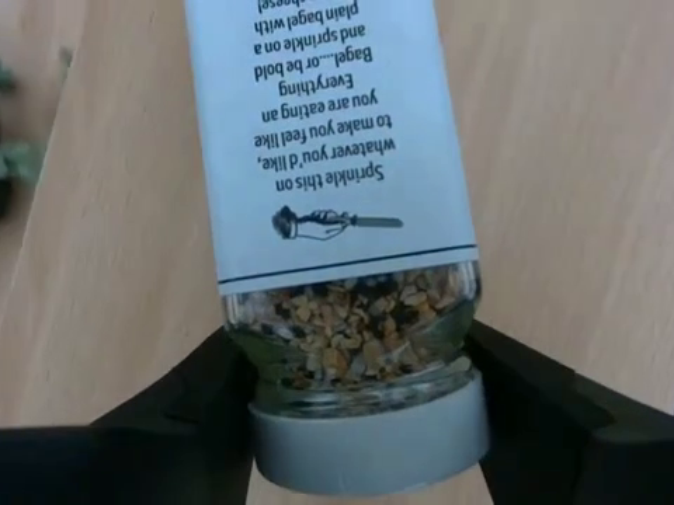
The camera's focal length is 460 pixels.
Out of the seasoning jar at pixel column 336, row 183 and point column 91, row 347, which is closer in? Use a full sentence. Of the seasoning jar at pixel column 336, row 183 and point column 91, row 347, the lower depth value goes to the seasoning jar at pixel column 336, row 183.
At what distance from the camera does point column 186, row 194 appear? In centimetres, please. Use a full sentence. The camera sees point column 186, row 194 at a depth of 13 centimetres.
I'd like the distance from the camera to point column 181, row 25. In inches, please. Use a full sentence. Point column 181, row 25 appears at a camera distance of 5 inches.
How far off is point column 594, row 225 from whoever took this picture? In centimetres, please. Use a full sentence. The camera sees point column 594, row 225 at a depth of 13 centimetres.
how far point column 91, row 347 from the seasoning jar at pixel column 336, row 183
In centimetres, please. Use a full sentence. The distance separating point column 91, row 347 and the seasoning jar at pixel column 336, row 183 is roughly 10 centimetres.
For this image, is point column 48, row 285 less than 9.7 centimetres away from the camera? no
